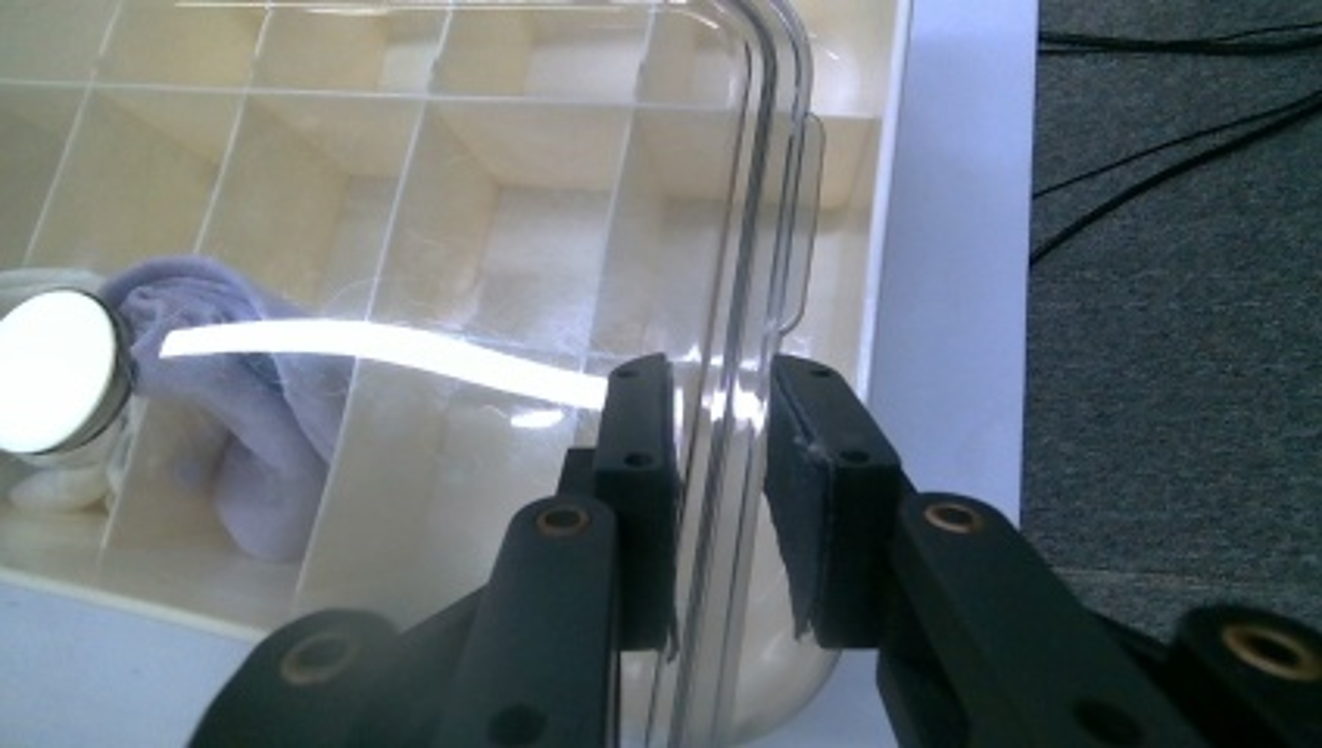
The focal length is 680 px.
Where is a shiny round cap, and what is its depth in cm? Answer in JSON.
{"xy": [54, 375], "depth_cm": 16.2}
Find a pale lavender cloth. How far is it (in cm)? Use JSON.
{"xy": [235, 422], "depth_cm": 16.3}
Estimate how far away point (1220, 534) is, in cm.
73.1
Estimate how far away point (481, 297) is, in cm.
21.4
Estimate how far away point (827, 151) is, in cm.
17.4
